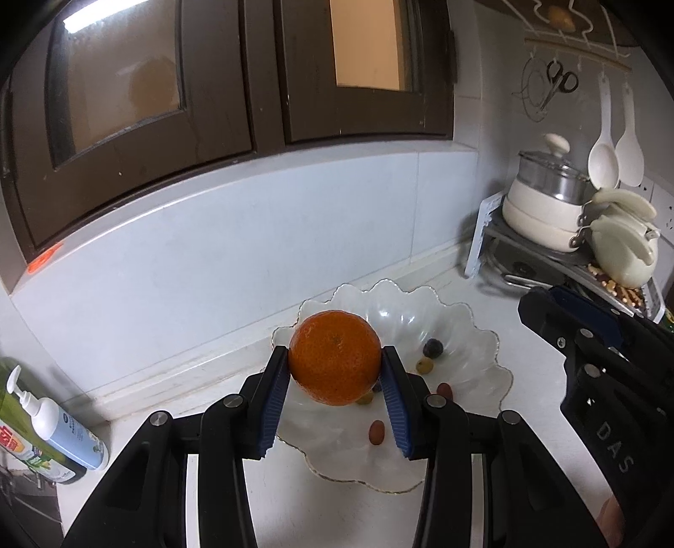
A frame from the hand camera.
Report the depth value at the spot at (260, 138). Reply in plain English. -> Approximately 27.5 centimetres.
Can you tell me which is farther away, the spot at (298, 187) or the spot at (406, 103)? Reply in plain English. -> The spot at (406, 103) is the more distant one.
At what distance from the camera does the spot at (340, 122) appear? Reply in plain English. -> 31.1 centimetres or so.
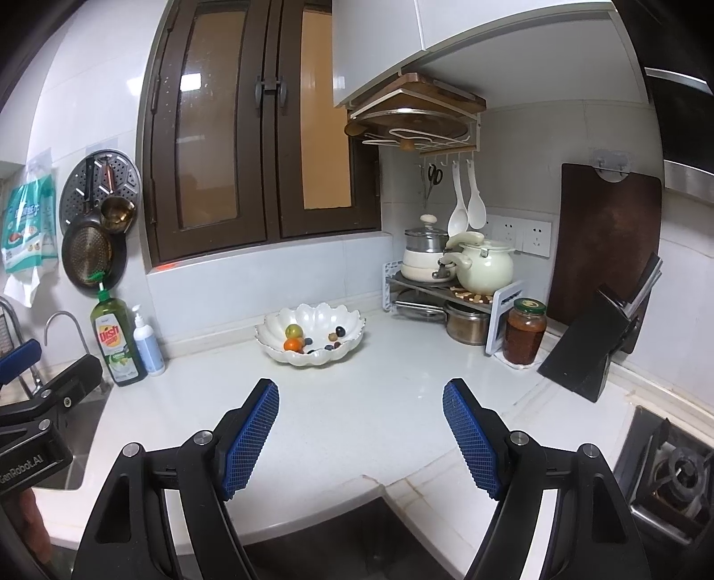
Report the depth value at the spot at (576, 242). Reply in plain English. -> Approximately 48.3 centimetres.
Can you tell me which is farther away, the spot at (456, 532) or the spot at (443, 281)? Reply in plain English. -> The spot at (443, 281) is the more distant one.
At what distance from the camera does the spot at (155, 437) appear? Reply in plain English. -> 37.2 centimetres or so.
